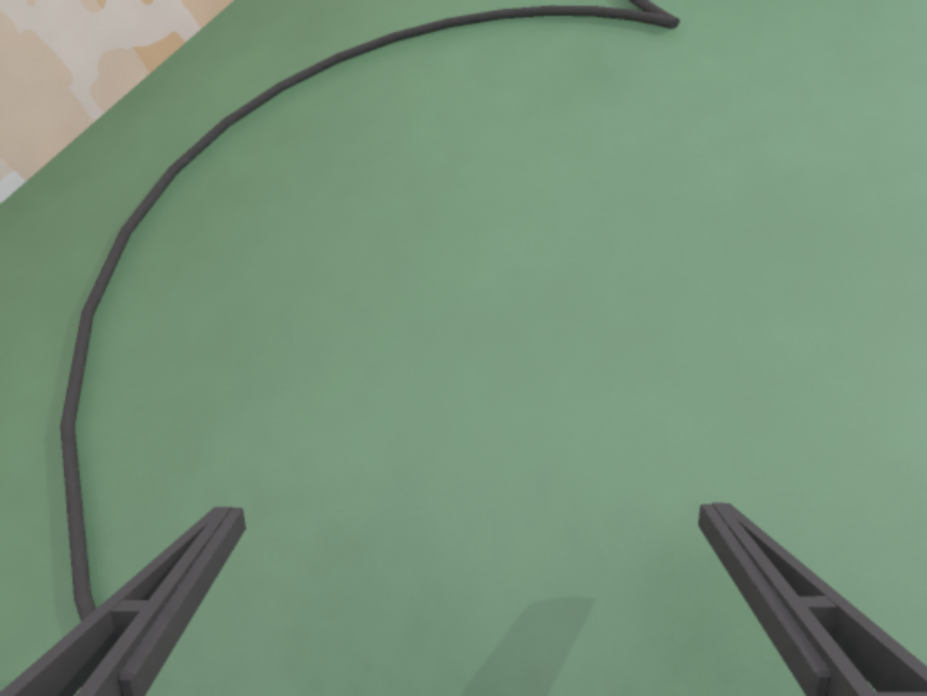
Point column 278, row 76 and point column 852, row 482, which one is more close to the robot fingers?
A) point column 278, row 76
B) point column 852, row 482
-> B)
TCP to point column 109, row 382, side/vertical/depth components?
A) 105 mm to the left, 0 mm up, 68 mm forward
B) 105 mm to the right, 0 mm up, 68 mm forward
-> A)
